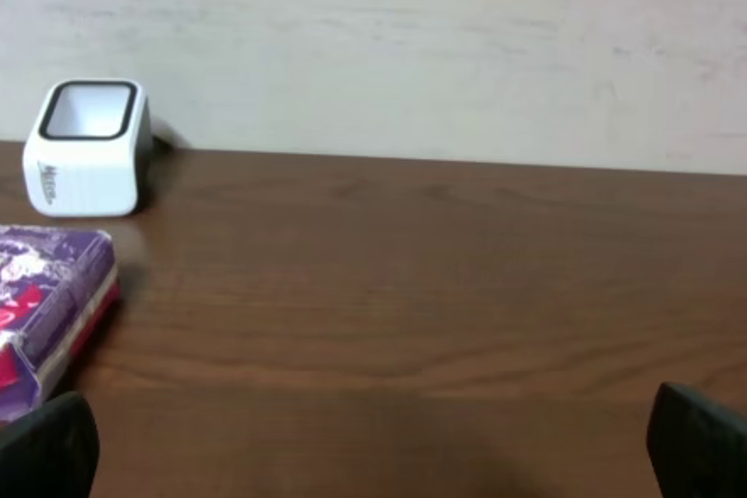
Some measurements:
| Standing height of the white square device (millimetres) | 89 |
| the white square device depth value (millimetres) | 443 |
